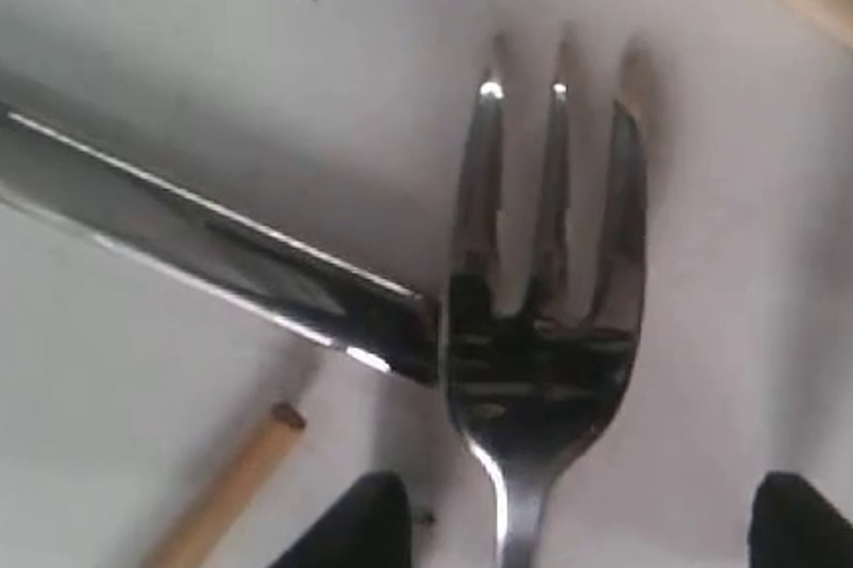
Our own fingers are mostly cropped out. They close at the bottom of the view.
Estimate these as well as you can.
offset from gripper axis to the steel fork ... 1 cm left, 2 cm up
